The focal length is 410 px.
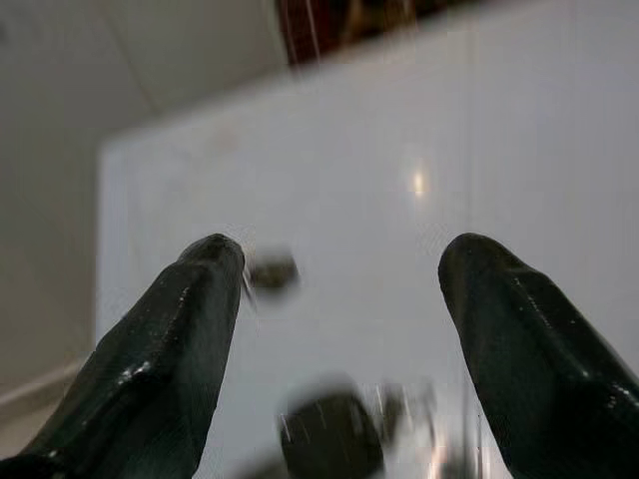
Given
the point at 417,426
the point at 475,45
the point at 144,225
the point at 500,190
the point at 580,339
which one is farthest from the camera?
the point at 475,45

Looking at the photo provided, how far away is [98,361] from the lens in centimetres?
6.1

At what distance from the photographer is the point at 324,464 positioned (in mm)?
133

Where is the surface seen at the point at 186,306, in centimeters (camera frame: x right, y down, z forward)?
(-2.2, 1.2, 6.9)

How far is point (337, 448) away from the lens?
0.441ft

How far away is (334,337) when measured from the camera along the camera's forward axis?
17.9 centimetres

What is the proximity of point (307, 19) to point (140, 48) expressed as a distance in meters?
0.350

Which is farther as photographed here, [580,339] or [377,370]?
[377,370]

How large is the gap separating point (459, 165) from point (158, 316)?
9.34 inches

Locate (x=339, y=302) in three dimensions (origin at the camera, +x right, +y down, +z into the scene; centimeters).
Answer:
(1.1, 3.3, 19.5)

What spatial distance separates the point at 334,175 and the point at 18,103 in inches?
34.07

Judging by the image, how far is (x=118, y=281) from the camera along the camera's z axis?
25.0 cm

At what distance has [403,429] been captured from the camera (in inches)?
5.64

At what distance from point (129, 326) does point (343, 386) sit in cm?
11.3

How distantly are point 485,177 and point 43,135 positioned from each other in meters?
0.929

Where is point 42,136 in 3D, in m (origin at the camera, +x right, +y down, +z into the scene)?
(-0.580, -0.207, 0.856)

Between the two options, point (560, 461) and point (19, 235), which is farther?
point (19, 235)

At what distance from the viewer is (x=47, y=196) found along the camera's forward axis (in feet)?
2.879

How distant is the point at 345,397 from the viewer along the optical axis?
0.472 feet

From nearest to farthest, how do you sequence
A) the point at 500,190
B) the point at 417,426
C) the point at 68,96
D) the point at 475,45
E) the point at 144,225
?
the point at 417,426 < the point at 500,190 < the point at 144,225 < the point at 475,45 < the point at 68,96

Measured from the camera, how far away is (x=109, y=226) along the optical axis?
1.009 ft

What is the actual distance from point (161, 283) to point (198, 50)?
899mm

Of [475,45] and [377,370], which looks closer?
[377,370]
